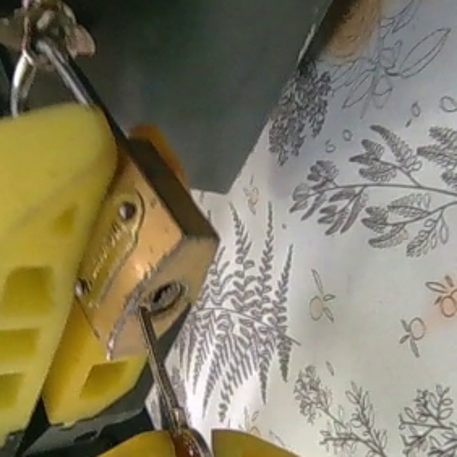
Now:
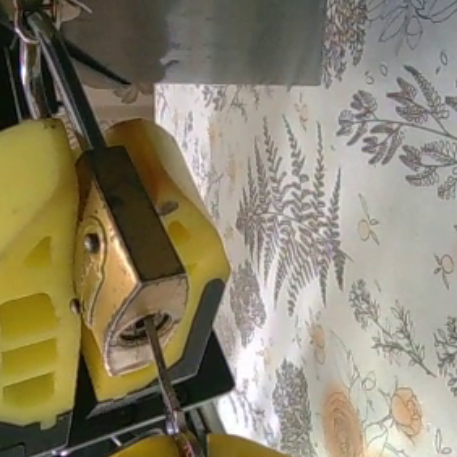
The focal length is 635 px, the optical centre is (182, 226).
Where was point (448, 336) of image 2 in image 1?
[417, 414]
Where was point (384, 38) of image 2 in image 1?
[349, 103]
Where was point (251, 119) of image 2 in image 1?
hidden
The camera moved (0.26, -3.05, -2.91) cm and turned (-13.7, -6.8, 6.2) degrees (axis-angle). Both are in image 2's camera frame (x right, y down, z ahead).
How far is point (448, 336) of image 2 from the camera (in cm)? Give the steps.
Same point in image 1: (417, 414)
Lens distortion: small
With the camera's turn undone = (417, 414) rotated by (13.7, 6.8, -6.2) degrees = (508, 232)
Shift in y = 232 - 336 = -104 px
Pixels from centre = 232 - 226 = 6 px
Depth = (focal length * move down - pixels from centre * move ahead) / shift = (635 * (-3.05) - 6 * (-2.91)) / (-104) = (-1936.75 - (-17.46)) / (-104) = -1919.29 / (-104) = 18.5 cm
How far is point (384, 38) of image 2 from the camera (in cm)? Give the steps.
Same point in image 1: (349, 103)
Lens distortion: small
With the camera's turn undone = (349, 103) rotated by (13.7, 6.8, -6.2) degrees = (426, -99)
Shift in y = -99 - 38 = -137 px
Pixels from centre = -99 - 226 = -325 px
Depth = (focal length * move down - pixels from centre * move ahead) / shift = (635 * (-3.05) - (-325) * (-2.91)) / (-137) = (-1936.75 - 945.75) / (-137) = -2882.5 / (-137) = 21.0 cm
